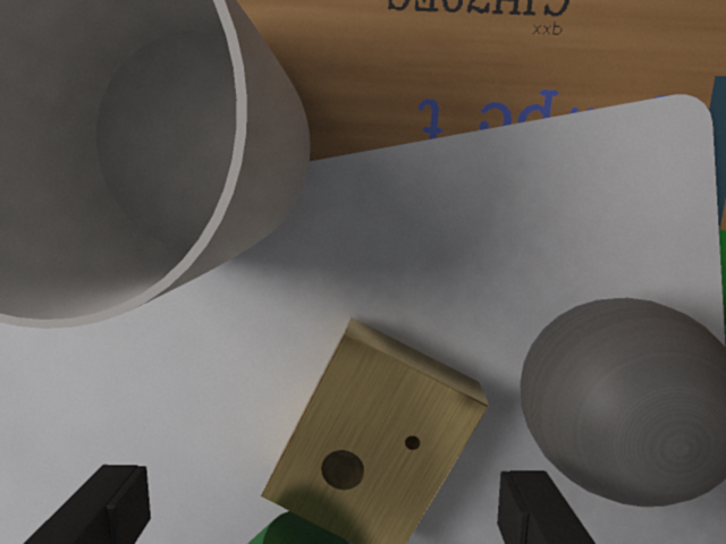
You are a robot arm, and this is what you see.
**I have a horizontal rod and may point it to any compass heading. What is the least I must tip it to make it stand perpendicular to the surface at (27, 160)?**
3°

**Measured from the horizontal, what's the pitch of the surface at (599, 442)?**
37°

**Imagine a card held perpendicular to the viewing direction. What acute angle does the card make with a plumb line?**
80°

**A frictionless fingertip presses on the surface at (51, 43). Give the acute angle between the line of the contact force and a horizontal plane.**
3°

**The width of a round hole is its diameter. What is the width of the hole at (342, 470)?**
1.4 cm

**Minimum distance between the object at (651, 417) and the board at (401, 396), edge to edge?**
1.0 cm

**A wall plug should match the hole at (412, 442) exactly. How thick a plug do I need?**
0.5 cm

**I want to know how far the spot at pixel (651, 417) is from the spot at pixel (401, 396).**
6.9 cm

